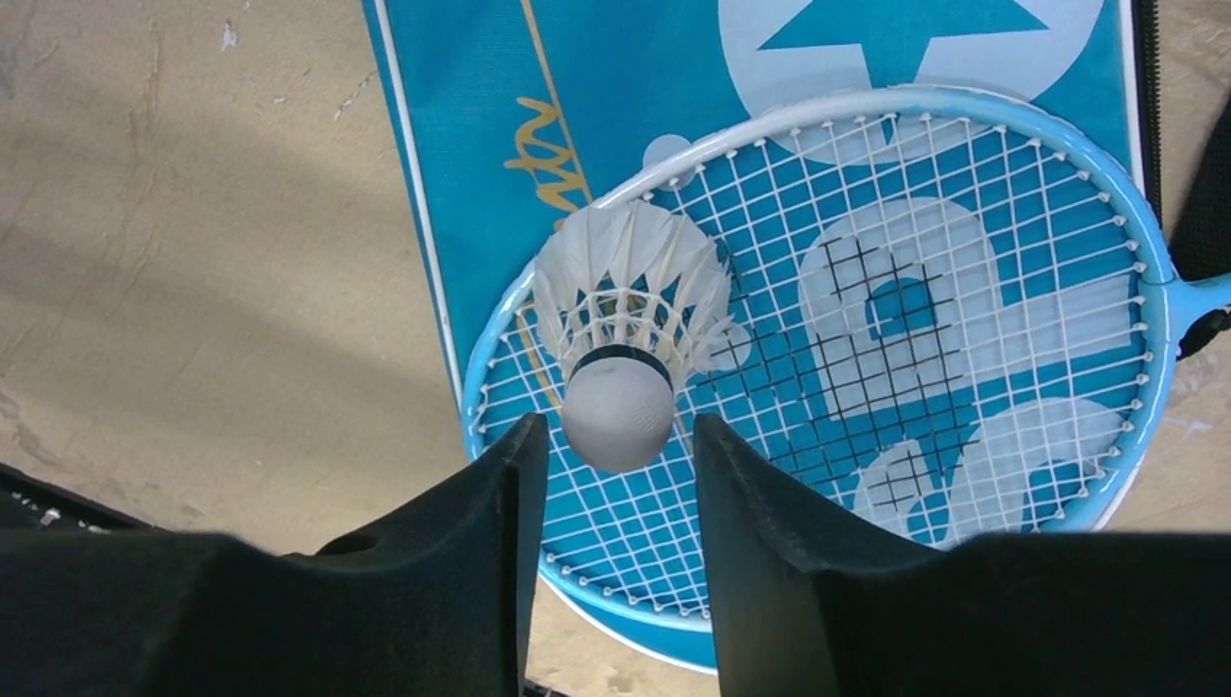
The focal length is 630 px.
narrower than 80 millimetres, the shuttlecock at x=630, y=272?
yes

